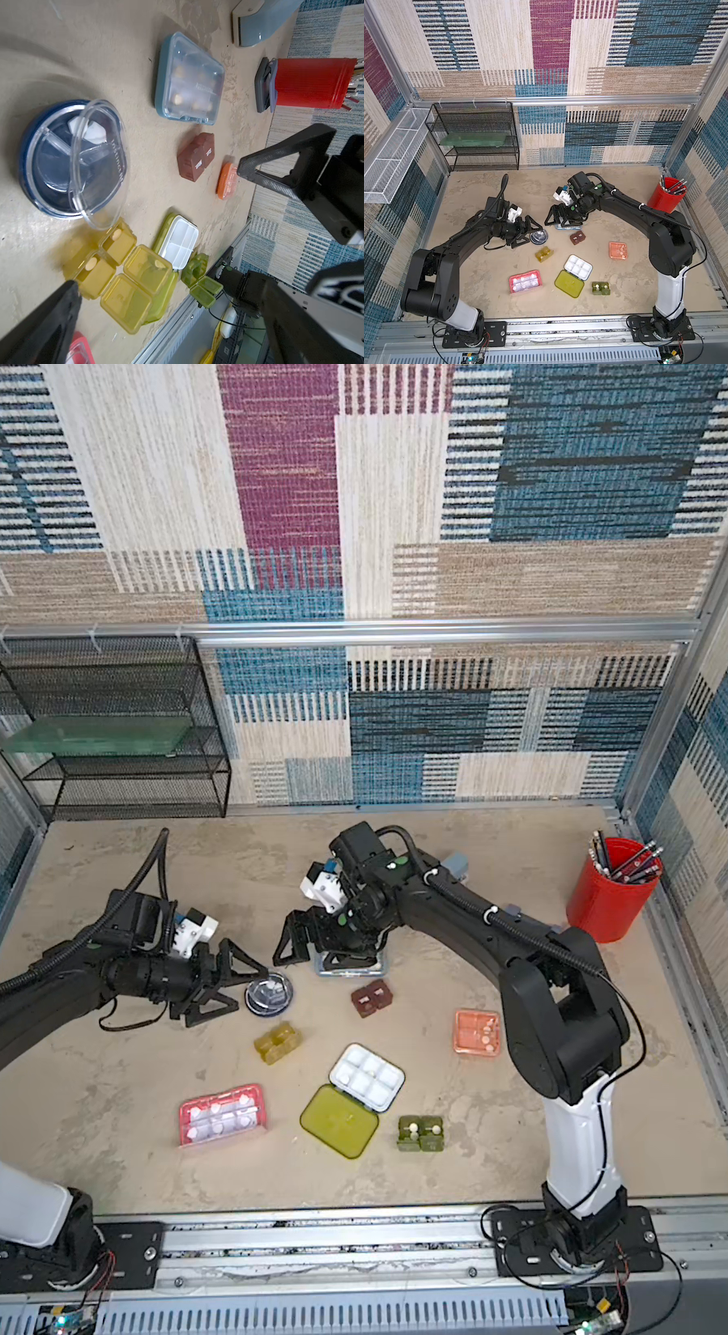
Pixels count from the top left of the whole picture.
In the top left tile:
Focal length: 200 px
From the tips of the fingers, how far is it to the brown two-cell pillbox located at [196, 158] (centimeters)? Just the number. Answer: 16.5
